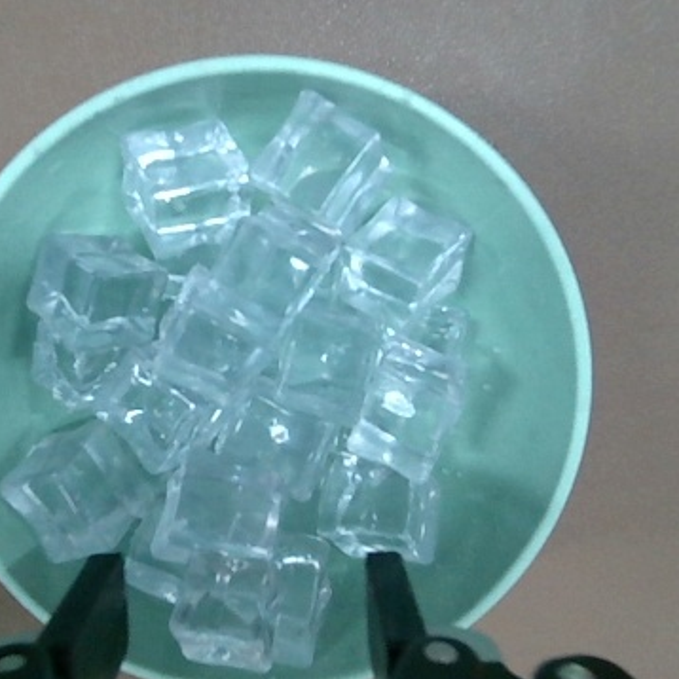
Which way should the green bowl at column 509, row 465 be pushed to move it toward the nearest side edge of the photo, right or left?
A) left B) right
B) right
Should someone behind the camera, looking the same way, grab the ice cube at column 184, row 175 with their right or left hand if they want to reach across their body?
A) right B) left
A) right
